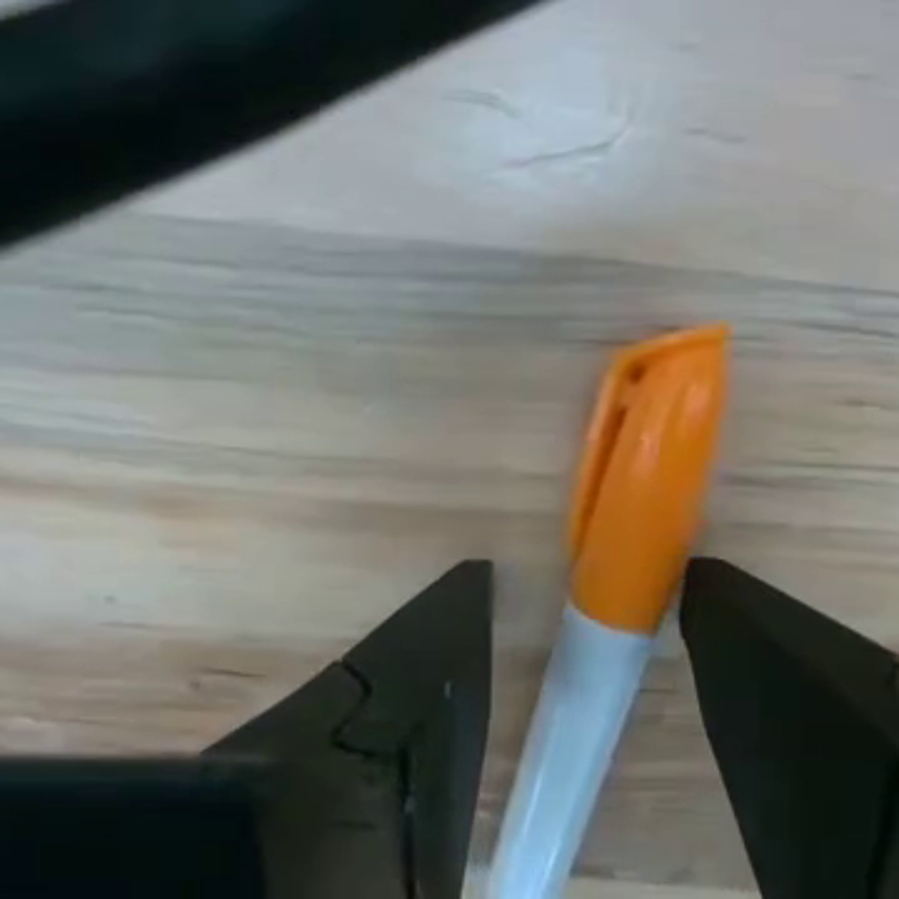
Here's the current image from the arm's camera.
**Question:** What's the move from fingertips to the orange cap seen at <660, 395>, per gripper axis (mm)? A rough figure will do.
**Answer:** 5 millimeters right, 31 millimeters up, 8 millimeters back.

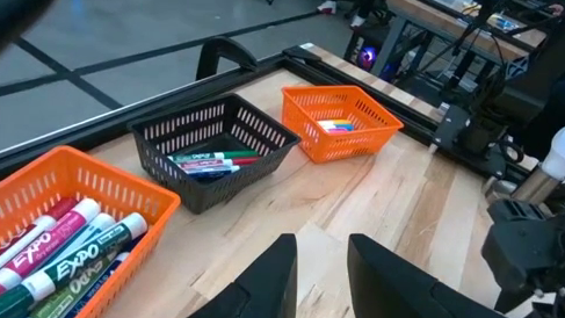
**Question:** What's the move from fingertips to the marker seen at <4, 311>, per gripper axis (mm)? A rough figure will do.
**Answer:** 184 millimeters left, 92 millimeters down, 89 millimeters forward.

